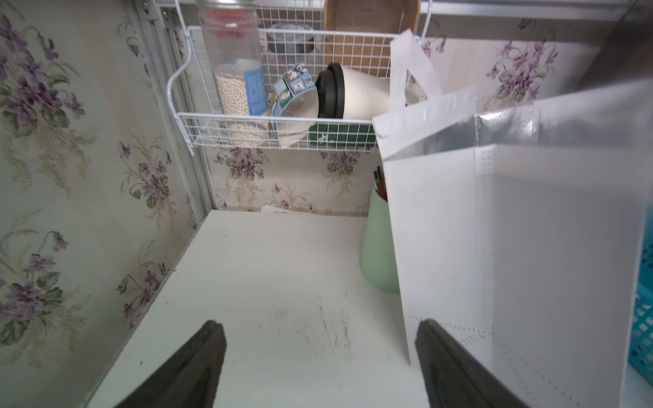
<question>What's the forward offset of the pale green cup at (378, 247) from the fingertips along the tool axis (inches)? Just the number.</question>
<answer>8.8</answer>
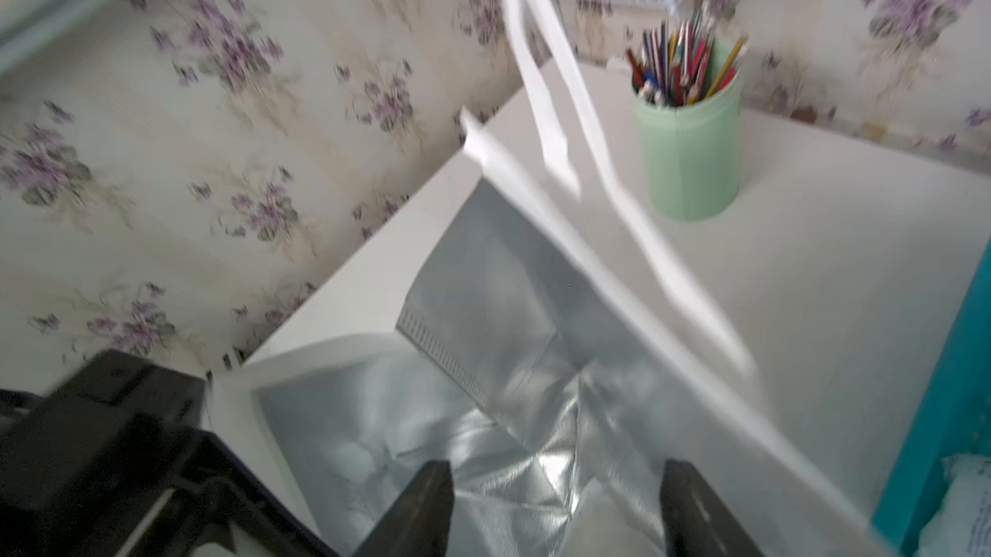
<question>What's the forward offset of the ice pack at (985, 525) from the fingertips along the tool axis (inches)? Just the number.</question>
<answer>3.5</answer>
